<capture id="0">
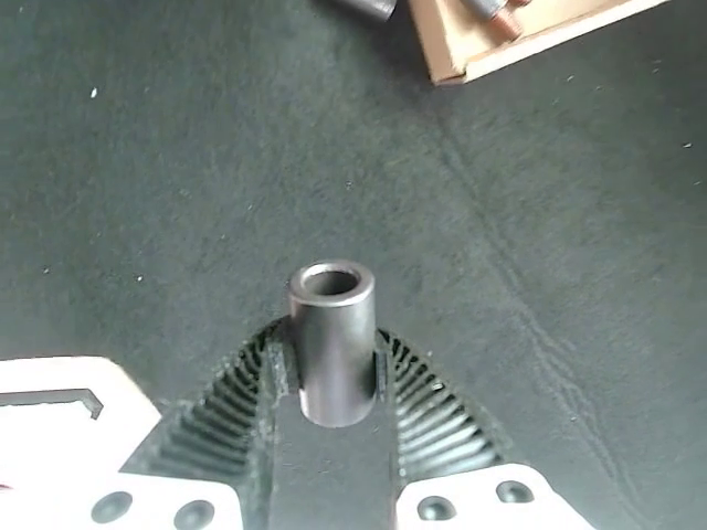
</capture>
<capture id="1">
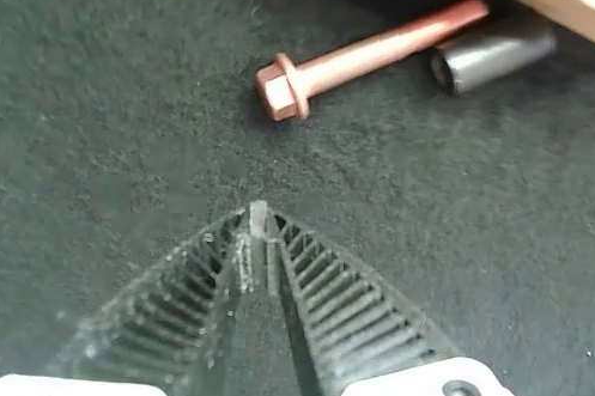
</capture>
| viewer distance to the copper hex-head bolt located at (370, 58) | 0.163 m |
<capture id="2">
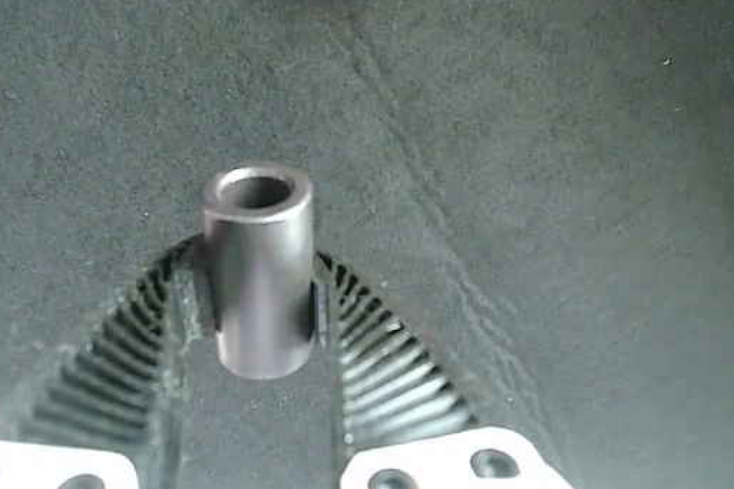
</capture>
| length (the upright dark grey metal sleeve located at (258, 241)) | 0.042 m |
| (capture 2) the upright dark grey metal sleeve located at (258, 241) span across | 0.020 m |
